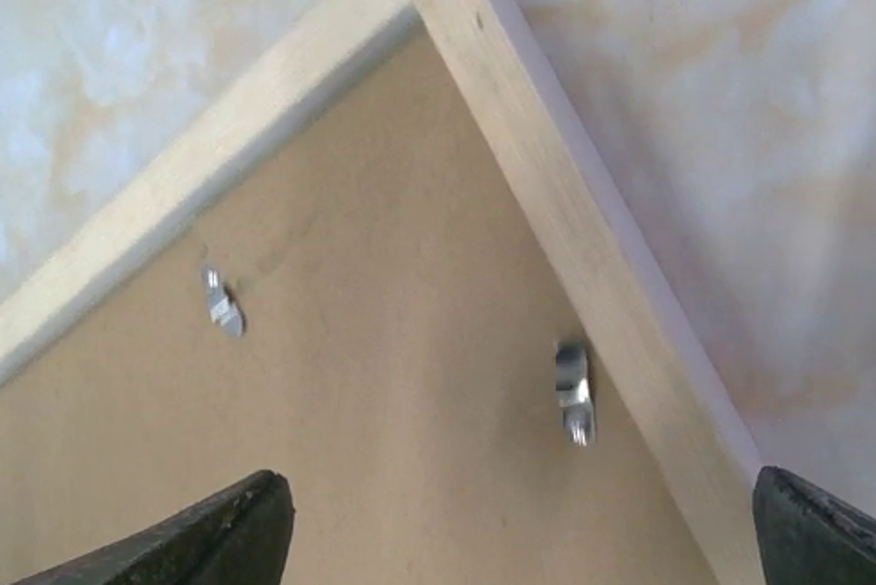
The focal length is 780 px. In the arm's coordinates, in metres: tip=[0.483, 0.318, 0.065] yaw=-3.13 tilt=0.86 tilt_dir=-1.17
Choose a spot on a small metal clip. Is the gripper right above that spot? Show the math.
Small metal clip: pixel (576, 405)
Where the gripper would land: (588, 450)
Error right in the image ≈ -0.002 m
Error up in the image ≈ 0.011 m
Image right, in the arm's axes = (cos(yaw), sin(yaw)) = (cos(-3.13), sin(-3.13)) = (-1.000, -0.012)
Image up, in the arm's axes = (-sin(yaw), cos(yaw)) = (0.012, -1.000)
Move = error right × image right + error up × image up = -0.002 × (-1.000, -0.012) + 0.011 × (0.012, -1.000) = (0.002, -0.011) m
Target = tip + move = (0.483, 0.318) + (0.002, -0.011) = (0.485, 0.307) m
Length of the move = √(0.002² + (-0.011)²) = 0.011 m
Lined up (within 0.02 m)? 0.011 < 0.02, so yes
